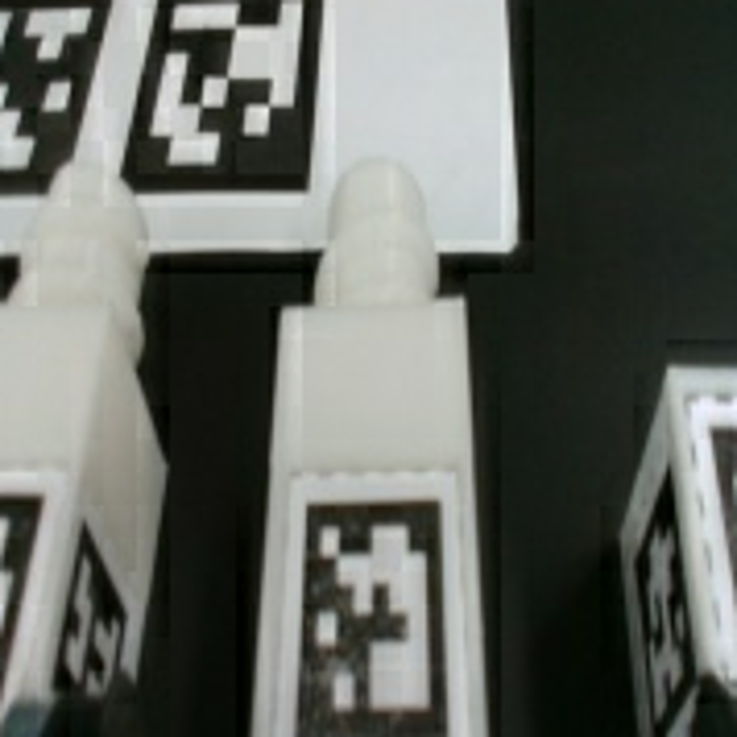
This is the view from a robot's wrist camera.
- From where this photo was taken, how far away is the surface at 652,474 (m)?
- ~0.106 m.
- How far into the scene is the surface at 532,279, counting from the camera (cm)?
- ~14.7 cm.
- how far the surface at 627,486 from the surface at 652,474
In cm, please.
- ~2.2 cm.
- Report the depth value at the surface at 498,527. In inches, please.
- ~5.0 in.
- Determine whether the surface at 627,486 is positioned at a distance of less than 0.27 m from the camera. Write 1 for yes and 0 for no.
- 1
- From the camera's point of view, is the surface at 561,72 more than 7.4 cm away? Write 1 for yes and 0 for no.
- 1
